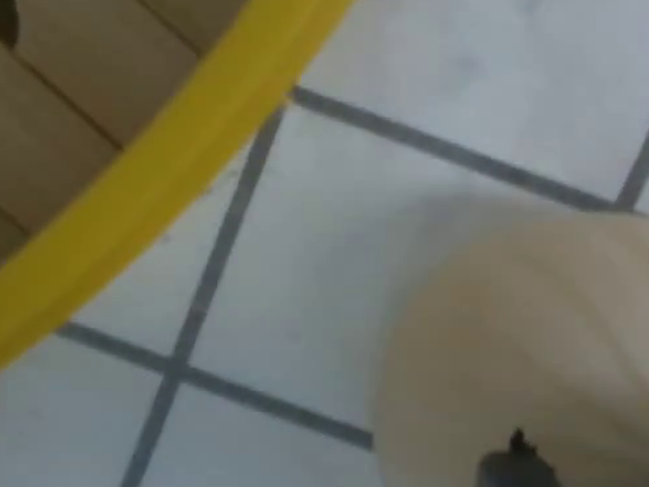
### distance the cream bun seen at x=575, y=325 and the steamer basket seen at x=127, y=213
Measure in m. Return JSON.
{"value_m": 0.062}

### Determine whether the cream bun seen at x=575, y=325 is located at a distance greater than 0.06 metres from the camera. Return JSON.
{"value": true}

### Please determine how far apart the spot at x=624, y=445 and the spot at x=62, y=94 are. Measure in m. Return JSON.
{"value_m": 0.073}

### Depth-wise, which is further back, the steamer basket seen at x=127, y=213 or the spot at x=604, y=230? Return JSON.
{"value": "spot at x=604, y=230"}

